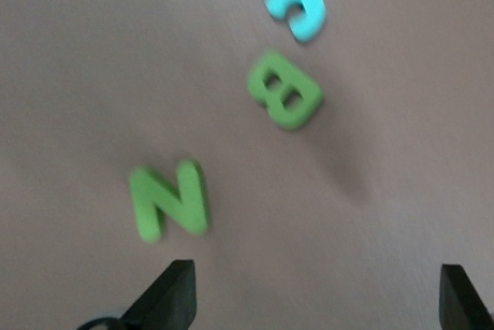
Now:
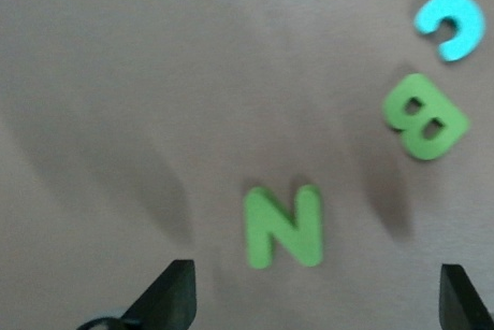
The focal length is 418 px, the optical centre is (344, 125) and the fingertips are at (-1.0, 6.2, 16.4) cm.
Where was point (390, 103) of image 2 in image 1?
[250, 79]
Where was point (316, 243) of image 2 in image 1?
[201, 213]
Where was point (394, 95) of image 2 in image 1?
[255, 71]
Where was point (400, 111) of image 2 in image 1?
[261, 85]
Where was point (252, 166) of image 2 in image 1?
[135, 146]
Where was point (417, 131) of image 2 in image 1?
[278, 102]
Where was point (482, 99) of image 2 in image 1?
[335, 71]
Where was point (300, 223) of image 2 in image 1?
[184, 195]
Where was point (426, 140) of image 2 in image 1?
[288, 110]
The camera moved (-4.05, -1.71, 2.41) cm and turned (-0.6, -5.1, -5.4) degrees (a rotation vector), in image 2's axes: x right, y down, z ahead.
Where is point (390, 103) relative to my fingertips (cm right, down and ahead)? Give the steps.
In image 1: (250, 79)
Lens distortion: small
Without the rotation = (250, 79) rotated by (0.6, 5.1, 5.4) degrees = (293, 69)
Parallax in x = 293 - 390 = -97 px
Pixels from centre = 293 - 344 = -51 px
Depth = (focal length * move right - pixels from centre * move ahead) / parallax = (418 * (-4.05) - (-51) * 2.41) / (-97) = (-1692.9 - (-122.91)) / (-97) = -1569.99 / (-97) = 16.2 cm
Right of the camera = (x - centre x) * depth / focal length = (390 - 344) * 16.2 / 418 = 1.8 cm
Down from the camera = (y - centre y) * depth / focal length = (103 - 125) * 16.2 / 418 = -0.9 cm
From the fingertips = (right, down, depth) - fingertips = (1.8, -0.9, 16.2) - (-1.0, 6.2, 16.4) = (2.8, -7.1, -0.2) cm
Between the fingers? no
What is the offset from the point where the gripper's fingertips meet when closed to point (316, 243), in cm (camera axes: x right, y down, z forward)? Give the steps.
In image 1: (201, 213)
Lens distortion: small
Without the rotation = (201, 213) rotated by (0.6, 5.1, 5.4) degrees = (234, 194)
Parallax in x = 234 - 316 = -82 px
Pixels from centre = 234 - 344 = -110 px
Depth = (focal length * move right - pixels from centre * move ahead) / parallax = (418 * (-4.05) - (-110) * 2.41) / (-82) = (-1692.9 - (-265.1)) / (-82) = -1427.8 / (-82) = 17.4 cm
Right of the camera = (x - centre x) * depth / focal length = (316 - 344) * 17.4 / 418 = -1.2 cm
Down from the camera = (y - centre y) * depth / focal length = (243 - 125) * 17.4 / 418 = 4.9 cm
From the fingertips = (right, down, depth) - fingertips = (-1.2, 4.9, 17.4) - (-1.0, 6.2, 16.4) = (-0.2, -1.3, 1.0) cm
Between the fingers? maybe
